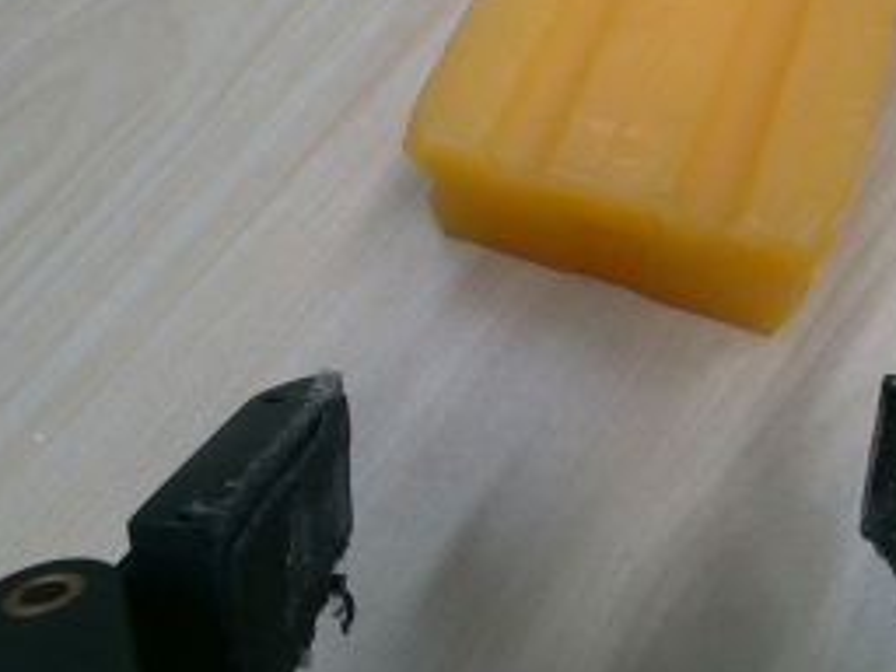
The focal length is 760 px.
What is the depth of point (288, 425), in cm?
8.3
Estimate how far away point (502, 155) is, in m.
0.122
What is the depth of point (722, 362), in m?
0.138
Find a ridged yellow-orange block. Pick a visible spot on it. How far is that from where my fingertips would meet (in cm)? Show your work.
Where the fingertips would meet: pixel (607, 425), depth: about 11.4 cm
Ridged yellow-orange block: pixel (642, 120), depth: about 12.1 cm
Ahead = object depth - fingertip depth = 12.1 - 11.4 = 0.7 cm
Right of the fingertips: about 0.6 cm
Down from the fingertips: about -4.8 cm
Straight-line distance = sqrt(ahead^2 + right^2 + down^2) = sqrt(0.7^2 + 0.6^2 + (-4.8)^2) = 4.9 cm
